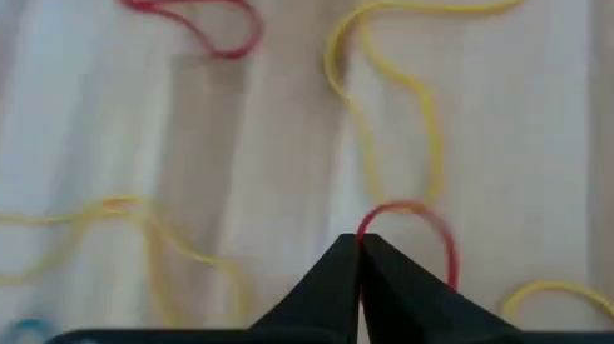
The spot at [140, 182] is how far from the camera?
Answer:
18.0 centimetres
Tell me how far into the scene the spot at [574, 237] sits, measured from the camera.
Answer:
12.9 centimetres
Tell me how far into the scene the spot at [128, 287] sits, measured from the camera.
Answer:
17.0 centimetres
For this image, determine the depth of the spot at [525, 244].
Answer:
13.2 centimetres
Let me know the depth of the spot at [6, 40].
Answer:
22.1 centimetres
